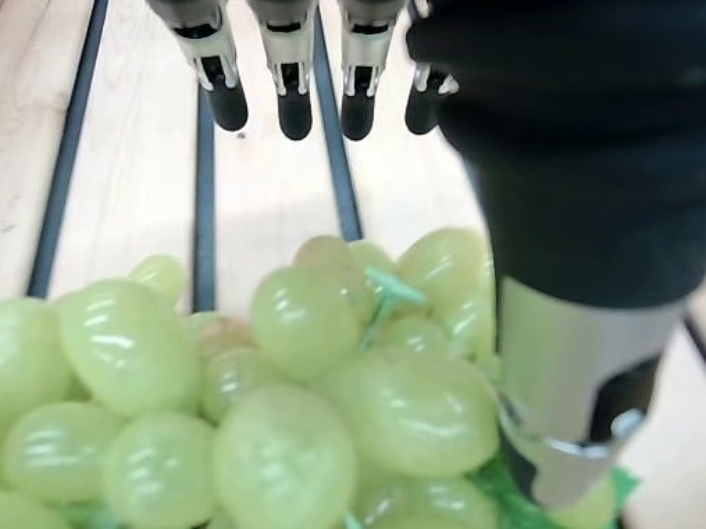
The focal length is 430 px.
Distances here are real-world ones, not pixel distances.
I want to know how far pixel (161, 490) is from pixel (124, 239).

15.9 cm

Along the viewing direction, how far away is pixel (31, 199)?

22.1 cm

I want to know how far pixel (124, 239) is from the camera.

21.3 cm

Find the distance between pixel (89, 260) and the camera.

20.7 cm

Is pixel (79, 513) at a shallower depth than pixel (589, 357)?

No

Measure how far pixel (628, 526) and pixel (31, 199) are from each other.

30.1 cm

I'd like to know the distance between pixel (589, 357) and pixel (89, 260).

21.6 cm

